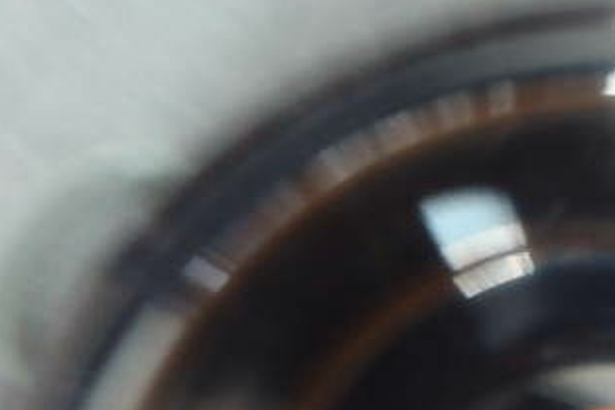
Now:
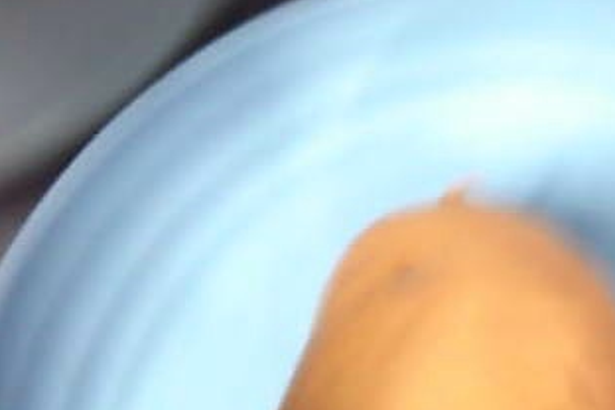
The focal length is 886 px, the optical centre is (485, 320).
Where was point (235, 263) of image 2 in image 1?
out of view
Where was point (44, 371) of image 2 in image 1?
out of view
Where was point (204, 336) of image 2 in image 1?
out of view
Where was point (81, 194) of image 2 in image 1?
out of view
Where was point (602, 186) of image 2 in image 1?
out of view
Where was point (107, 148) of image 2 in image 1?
out of view
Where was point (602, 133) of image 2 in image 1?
out of view
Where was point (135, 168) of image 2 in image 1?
out of view
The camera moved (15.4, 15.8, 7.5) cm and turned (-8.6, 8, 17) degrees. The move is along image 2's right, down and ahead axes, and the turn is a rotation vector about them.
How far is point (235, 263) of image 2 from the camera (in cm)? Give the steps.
In image 1: out of view, so can't triangulate
Depth ≈ 18.2 cm
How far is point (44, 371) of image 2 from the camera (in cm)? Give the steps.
In image 1: out of view, so can't triangulate
Depth ≈ 17.4 cm
